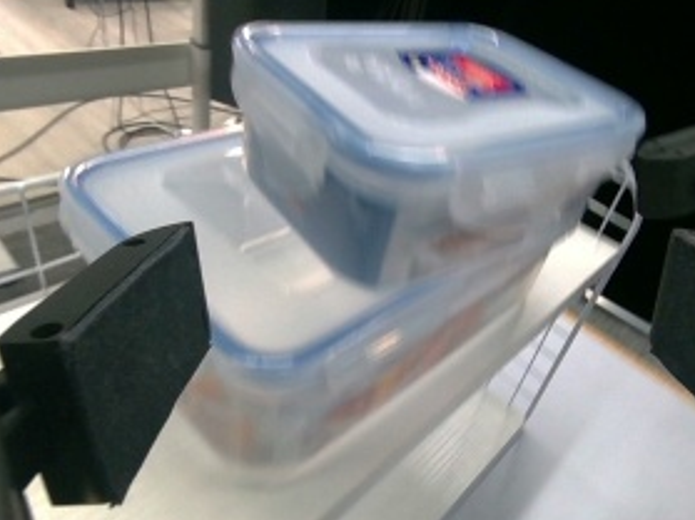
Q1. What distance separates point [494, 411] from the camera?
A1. 0.456m

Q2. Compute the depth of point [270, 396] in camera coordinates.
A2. 0.145m

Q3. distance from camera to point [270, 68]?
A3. 0.164m

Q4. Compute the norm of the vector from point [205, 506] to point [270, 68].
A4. 0.138m

